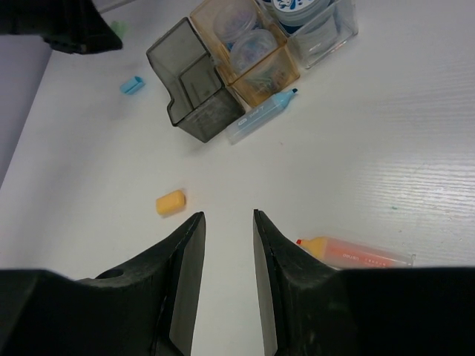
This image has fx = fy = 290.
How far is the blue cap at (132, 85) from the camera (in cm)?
50.8
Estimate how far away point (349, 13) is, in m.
0.32
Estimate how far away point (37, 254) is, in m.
0.51
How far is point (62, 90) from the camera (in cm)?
65.4
